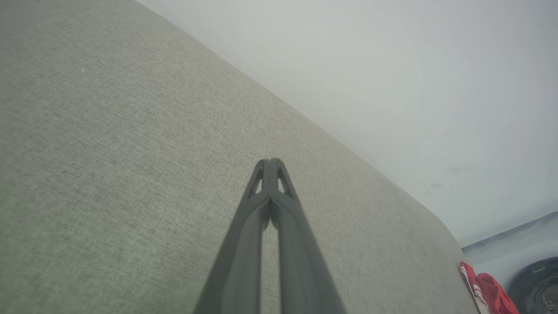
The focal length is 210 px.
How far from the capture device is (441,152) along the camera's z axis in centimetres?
73.9

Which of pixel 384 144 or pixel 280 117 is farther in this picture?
pixel 384 144

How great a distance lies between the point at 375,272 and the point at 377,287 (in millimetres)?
17

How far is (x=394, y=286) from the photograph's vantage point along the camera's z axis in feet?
0.90

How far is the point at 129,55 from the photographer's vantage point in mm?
255

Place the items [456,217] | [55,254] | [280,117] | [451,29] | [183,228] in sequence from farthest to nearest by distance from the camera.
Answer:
[456,217], [451,29], [280,117], [183,228], [55,254]

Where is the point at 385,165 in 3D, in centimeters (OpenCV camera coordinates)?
(40.0, 5.9, 79.7)

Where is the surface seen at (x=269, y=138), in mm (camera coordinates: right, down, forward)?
(-14, -15, 314)

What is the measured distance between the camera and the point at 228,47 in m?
0.61

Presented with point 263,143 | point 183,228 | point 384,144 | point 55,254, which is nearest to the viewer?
point 55,254

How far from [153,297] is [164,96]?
0.20 metres

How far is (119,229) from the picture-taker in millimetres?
145

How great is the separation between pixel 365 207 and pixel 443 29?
1.684ft

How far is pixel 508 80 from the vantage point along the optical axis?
56.9 centimetres

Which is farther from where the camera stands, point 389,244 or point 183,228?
point 389,244

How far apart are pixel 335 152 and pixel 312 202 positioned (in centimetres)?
17.4

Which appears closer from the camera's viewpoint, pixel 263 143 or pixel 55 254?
pixel 55 254

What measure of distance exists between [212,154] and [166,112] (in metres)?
0.07

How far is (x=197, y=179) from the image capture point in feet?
0.66

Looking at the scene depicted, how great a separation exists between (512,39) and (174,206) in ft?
2.74

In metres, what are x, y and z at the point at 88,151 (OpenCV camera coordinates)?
(-0.149, 0.002, 0.161)

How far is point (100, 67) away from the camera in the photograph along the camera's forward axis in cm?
21.6

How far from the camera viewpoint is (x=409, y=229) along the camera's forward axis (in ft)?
1.31
